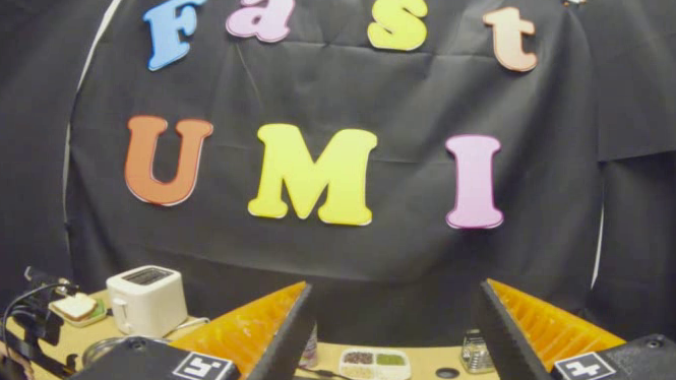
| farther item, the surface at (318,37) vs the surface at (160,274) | surface at (318,37) |
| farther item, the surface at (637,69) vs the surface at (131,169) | surface at (131,169) |
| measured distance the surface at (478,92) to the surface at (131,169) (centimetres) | 116.3 |
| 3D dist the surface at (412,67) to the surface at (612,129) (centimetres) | 69.9 |
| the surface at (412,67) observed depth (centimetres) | 96.7 |
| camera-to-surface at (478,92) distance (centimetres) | 91.9 |
